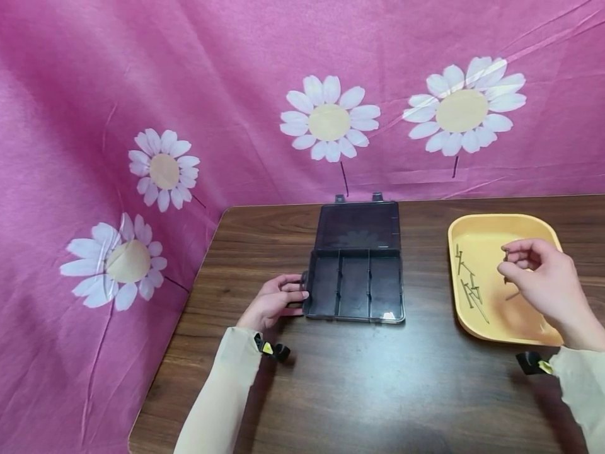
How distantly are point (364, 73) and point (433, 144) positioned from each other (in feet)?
0.665

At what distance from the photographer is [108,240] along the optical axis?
440 mm

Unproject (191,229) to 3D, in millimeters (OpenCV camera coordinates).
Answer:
(-263, 7, 696)

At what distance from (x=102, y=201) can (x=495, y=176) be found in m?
0.696

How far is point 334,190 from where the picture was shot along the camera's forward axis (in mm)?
694

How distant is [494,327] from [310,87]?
53.4cm

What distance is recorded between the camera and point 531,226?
48.0 cm

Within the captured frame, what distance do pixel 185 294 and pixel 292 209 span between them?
33.2 cm

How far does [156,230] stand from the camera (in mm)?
566

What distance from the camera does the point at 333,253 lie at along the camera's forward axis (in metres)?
0.626

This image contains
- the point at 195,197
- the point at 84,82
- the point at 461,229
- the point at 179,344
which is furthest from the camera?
the point at 195,197

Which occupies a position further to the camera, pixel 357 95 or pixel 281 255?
pixel 281 255

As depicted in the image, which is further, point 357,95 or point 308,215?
point 308,215

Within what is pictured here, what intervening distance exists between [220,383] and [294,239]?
36.0cm

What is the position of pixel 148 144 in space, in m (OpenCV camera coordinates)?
(-0.292, -0.174, 0.562)

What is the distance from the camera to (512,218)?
0.494 meters

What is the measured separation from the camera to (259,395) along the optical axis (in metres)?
0.511

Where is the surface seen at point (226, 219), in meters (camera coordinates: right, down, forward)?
(-0.205, -0.022, 0.792)

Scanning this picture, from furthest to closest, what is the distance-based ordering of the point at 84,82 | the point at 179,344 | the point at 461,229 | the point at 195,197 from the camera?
1. the point at 195,197
2. the point at 179,344
3. the point at 461,229
4. the point at 84,82

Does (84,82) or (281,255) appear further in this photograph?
(281,255)

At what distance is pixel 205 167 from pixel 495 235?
619mm

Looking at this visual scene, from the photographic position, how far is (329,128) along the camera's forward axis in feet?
1.809

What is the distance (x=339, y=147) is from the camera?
0.588 meters
